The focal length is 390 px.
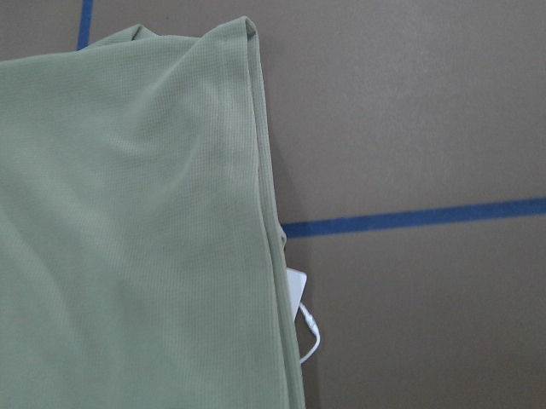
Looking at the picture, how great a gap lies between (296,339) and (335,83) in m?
0.171

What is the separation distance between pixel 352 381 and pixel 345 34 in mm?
230

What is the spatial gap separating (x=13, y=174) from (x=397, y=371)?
0.977 feet

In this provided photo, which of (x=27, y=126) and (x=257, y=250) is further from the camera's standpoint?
(x=27, y=126)

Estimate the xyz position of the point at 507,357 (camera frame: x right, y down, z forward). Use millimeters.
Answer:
(122, 81, 206)

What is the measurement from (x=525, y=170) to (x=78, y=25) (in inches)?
13.97

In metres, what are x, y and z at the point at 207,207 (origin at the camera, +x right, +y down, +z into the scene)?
(-0.042, 0.003, 0.248)

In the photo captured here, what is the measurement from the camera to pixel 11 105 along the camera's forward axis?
0.304m

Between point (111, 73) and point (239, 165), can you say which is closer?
point (239, 165)

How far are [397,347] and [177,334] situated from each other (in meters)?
0.127

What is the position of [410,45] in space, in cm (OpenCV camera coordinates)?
(9.4, -10.9, 27.2)

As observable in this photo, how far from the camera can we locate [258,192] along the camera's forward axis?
24.3cm

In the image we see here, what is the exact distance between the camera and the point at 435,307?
21.9 centimetres

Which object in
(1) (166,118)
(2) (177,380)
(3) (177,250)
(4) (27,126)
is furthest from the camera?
(4) (27,126)

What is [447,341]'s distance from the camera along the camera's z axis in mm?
213

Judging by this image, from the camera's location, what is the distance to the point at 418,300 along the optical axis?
22.2 centimetres

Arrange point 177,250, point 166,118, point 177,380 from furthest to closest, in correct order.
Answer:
point 166,118 > point 177,250 > point 177,380

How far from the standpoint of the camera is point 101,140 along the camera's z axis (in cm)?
28.3

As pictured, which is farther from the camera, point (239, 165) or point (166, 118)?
point (166, 118)

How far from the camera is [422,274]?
0.741ft

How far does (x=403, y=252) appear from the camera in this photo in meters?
0.231

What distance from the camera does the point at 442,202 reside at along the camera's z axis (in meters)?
0.236

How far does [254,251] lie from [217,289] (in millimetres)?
32
